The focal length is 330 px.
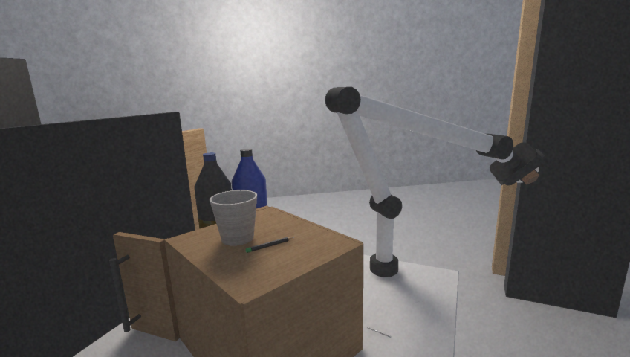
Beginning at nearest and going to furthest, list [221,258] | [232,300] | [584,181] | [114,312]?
[232,300]
[221,258]
[114,312]
[584,181]

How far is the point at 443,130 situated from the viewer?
741 mm

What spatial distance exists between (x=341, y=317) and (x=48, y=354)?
29.48 inches

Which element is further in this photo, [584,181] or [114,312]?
[584,181]

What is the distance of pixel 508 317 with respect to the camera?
1.598 meters

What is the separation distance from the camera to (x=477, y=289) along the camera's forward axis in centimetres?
181.9

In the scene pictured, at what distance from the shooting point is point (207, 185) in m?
0.787

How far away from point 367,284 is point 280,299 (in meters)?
0.406

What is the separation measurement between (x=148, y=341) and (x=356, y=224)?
220.5 centimetres

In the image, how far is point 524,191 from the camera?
1.590 metres

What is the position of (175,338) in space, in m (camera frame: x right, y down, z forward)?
(-0.262, 0.301, 0.629)

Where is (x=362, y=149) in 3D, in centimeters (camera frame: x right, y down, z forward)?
(10.3, -6.2, 72.8)

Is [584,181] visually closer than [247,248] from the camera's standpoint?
No

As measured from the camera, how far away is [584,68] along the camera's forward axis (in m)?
1.387

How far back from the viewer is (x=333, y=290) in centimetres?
51.6

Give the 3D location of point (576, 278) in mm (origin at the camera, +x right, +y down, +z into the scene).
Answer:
(1244, 476, 1593)

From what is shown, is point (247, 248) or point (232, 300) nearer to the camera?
point (232, 300)

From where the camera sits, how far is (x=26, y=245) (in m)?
0.737

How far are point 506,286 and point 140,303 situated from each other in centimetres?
177.1

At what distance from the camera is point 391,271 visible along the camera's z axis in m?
0.819

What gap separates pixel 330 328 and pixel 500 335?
1.327 metres

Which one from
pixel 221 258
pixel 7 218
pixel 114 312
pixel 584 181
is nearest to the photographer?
pixel 221 258

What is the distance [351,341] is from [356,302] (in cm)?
7.1
